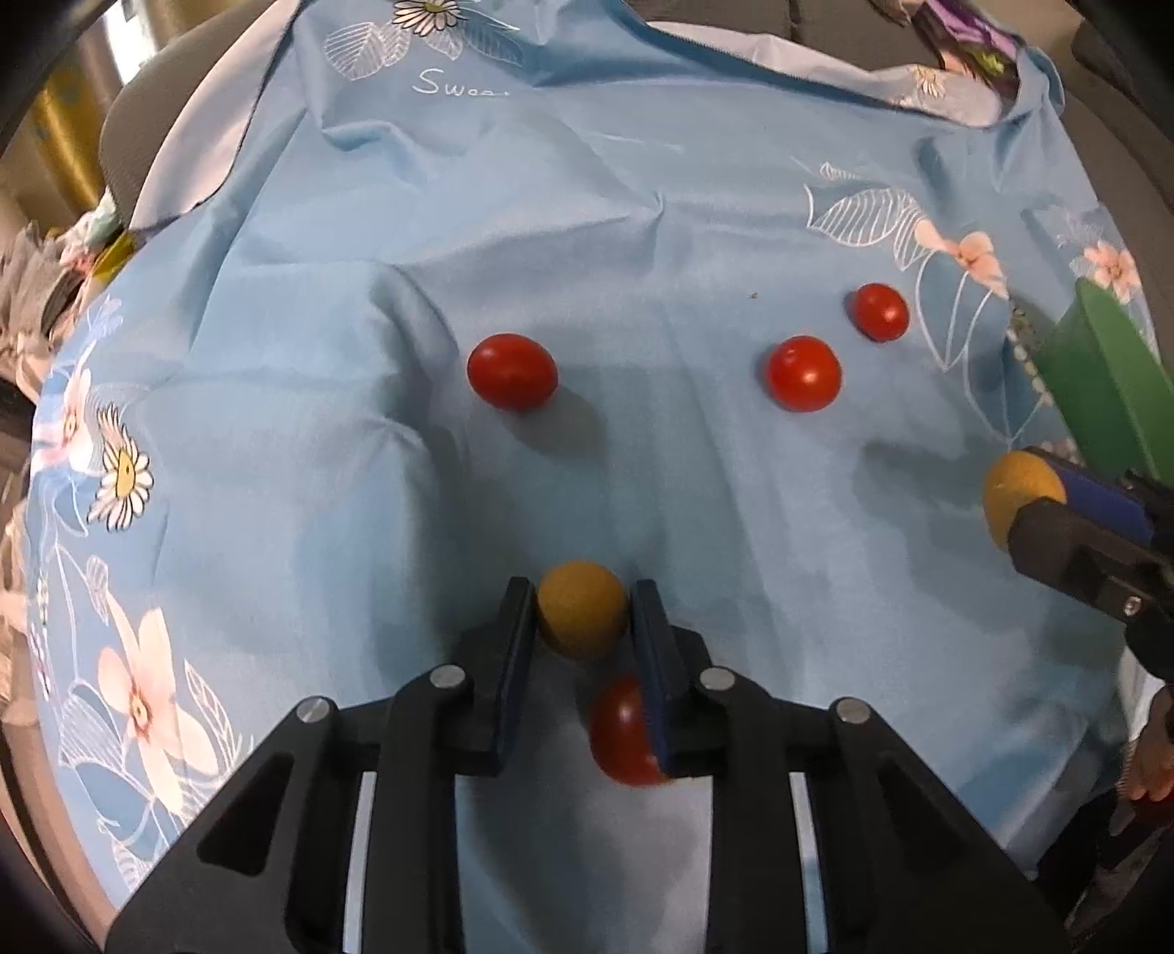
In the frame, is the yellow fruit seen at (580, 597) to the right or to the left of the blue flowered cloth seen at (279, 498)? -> Right.
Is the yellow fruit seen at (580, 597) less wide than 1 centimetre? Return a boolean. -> False
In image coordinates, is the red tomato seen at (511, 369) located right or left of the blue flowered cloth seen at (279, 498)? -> Right.
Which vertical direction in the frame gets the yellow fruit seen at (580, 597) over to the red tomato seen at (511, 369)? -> Up.
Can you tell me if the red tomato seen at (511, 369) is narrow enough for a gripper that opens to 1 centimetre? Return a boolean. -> False
